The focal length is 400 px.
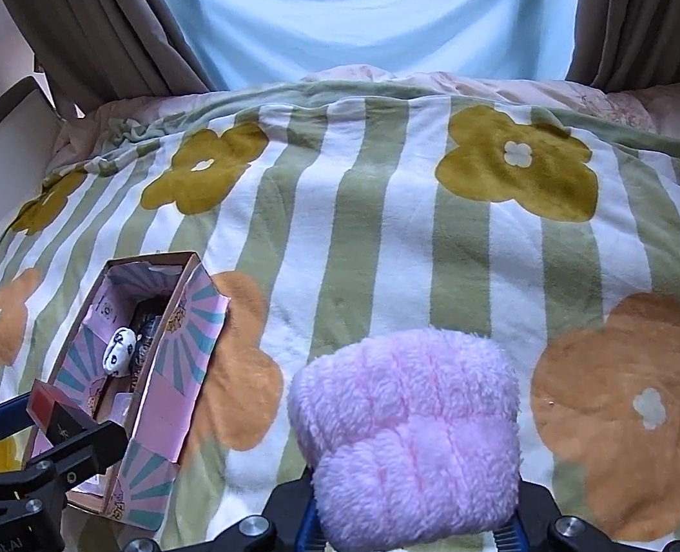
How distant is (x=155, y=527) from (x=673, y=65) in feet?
3.94

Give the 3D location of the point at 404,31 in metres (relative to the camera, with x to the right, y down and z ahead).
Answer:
(0.140, -0.663, 0.908)

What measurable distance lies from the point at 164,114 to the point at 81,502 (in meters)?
0.92

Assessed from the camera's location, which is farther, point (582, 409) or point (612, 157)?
point (612, 157)

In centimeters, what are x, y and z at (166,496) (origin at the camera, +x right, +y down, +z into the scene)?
(-20.2, 23.0, 35.9)

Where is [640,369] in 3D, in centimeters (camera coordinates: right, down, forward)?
(31.6, 9.0, 32.3)

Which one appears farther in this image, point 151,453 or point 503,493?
point 151,453

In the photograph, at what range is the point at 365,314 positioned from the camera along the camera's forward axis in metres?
0.45

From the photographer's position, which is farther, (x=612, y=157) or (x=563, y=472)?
(x=612, y=157)

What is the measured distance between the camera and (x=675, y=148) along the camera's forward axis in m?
0.50

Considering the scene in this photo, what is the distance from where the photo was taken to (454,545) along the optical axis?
0.904ft

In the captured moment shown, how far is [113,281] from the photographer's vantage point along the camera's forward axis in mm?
515

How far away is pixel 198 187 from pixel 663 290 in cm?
70.5

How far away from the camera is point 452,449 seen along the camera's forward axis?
0.08 metres

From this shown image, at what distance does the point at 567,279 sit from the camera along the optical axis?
399 millimetres

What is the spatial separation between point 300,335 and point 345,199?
0.649 ft

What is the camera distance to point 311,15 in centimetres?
90.9

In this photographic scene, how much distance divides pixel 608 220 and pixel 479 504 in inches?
18.81

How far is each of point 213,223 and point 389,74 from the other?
450mm

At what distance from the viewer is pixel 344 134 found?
0.65 meters

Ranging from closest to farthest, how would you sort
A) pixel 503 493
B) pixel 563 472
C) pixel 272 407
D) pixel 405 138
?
pixel 503 493 → pixel 563 472 → pixel 272 407 → pixel 405 138

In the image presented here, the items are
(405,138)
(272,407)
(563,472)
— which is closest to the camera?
(563,472)

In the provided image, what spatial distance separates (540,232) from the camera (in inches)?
17.11
